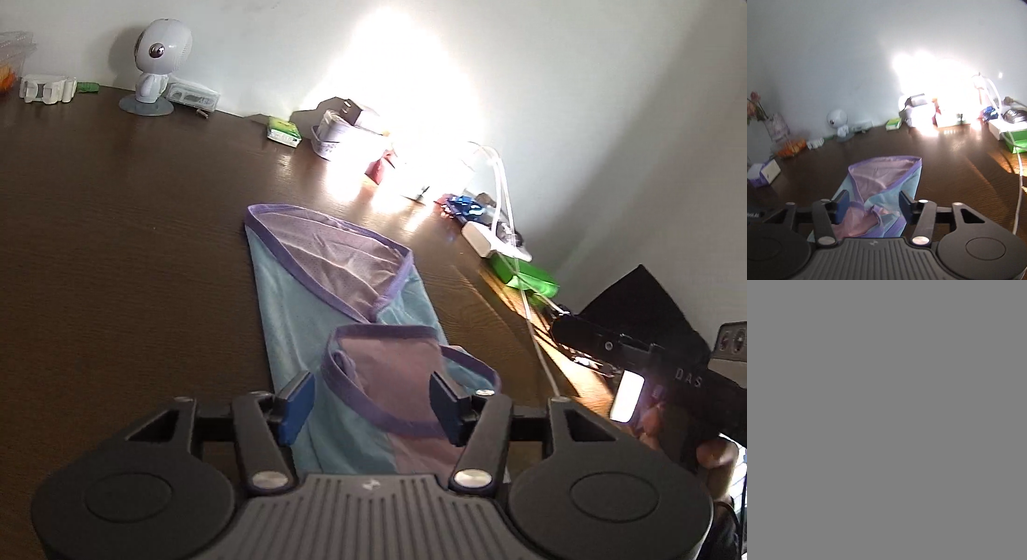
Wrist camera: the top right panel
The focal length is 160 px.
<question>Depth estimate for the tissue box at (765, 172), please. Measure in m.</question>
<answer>Roughly 0.471 m from the viewpoint.</answer>
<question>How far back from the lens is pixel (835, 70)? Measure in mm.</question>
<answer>I'd estimate 590 mm.</answer>
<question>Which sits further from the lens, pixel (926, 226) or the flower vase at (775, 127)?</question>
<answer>The farther one is the flower vase at (775, 127).</answer>
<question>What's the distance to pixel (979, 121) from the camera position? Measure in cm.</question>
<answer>I'd say 41.5 cm.</answer>
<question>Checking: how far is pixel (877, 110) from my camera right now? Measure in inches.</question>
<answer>Roughly 24.8 in from the viewpoint.</answer>
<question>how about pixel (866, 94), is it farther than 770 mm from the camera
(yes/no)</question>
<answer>No</answer>
